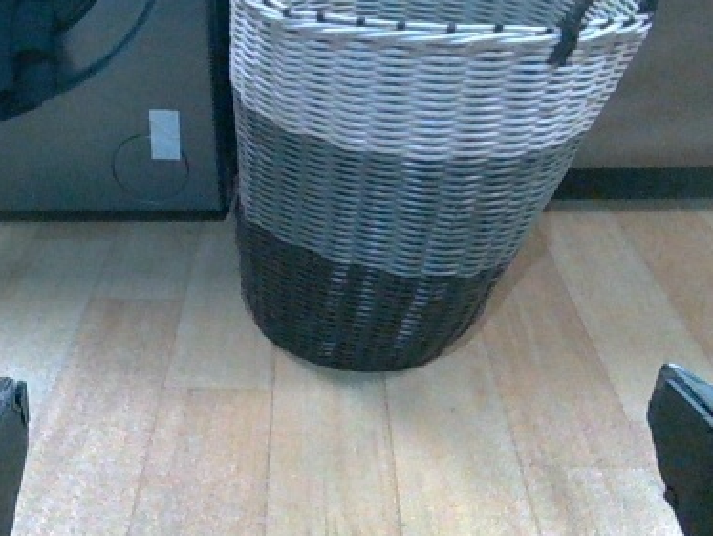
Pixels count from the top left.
Query: Find the depth of point (367, 178). Round it.
Result: 74 cm
Query: Estimate depth: point (88, 267). Round it.
Result: 103 cm
Query: distance point (108, 437) and point (367, 178)
Round it.
Result: 39 cm
Query: At what distance from the camera does point (415, 471) appear? Round it.
Result: 80 cm
